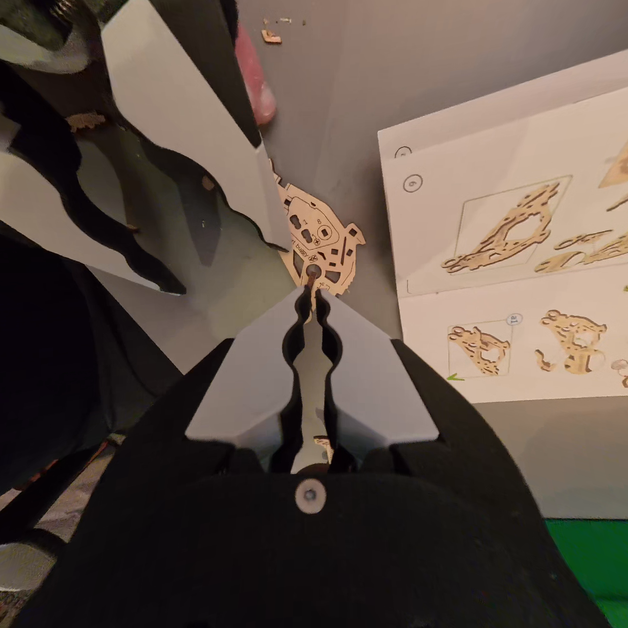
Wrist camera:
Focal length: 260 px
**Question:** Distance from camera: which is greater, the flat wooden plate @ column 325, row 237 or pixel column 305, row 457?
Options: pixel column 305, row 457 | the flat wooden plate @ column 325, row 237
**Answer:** pixel column 305, row 457

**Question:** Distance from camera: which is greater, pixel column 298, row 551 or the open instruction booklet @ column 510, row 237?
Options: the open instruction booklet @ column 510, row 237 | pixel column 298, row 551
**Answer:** the open instruction booklet @ column 510, row 237

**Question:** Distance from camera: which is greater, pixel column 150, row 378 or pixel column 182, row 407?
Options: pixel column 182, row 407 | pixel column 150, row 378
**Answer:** pixel column 150, row 378

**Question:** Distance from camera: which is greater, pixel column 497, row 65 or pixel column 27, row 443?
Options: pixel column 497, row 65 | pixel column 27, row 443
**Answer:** pixel column 27, row 443

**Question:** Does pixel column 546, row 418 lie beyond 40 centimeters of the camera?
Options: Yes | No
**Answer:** No

